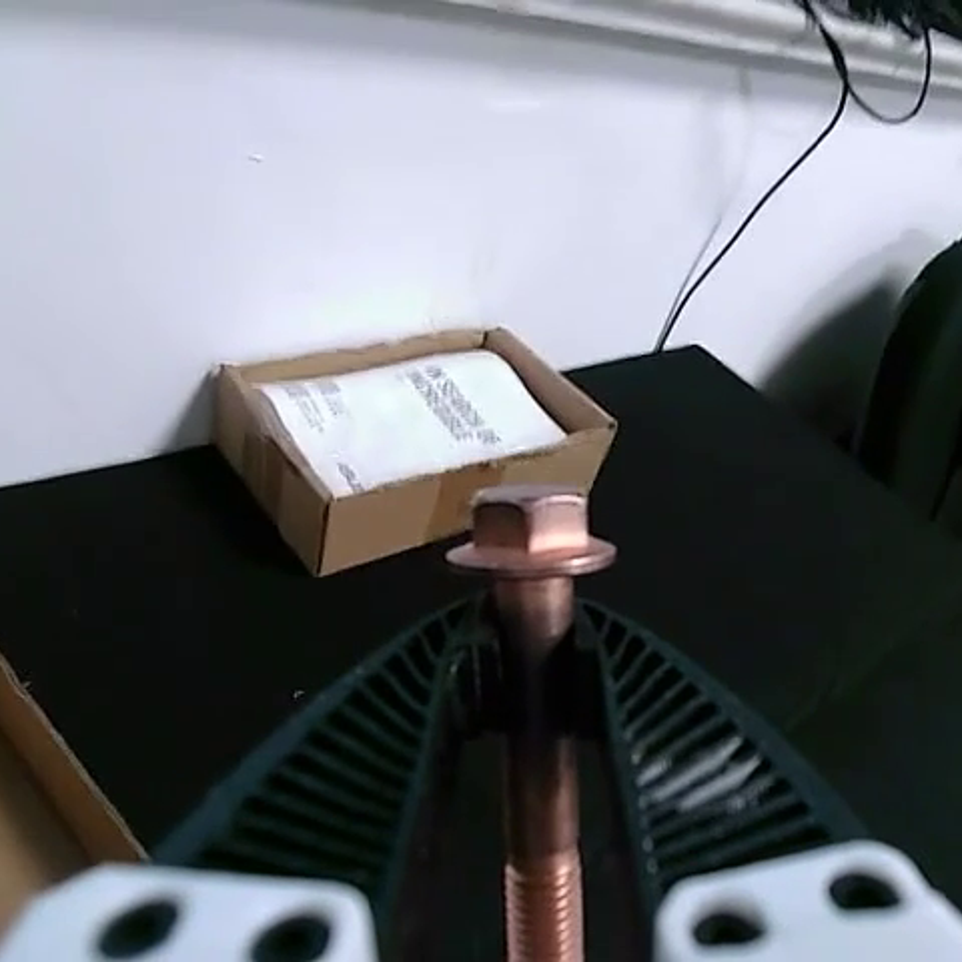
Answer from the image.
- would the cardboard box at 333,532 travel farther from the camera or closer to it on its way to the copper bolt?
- Closer
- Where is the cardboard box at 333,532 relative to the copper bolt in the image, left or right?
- Left
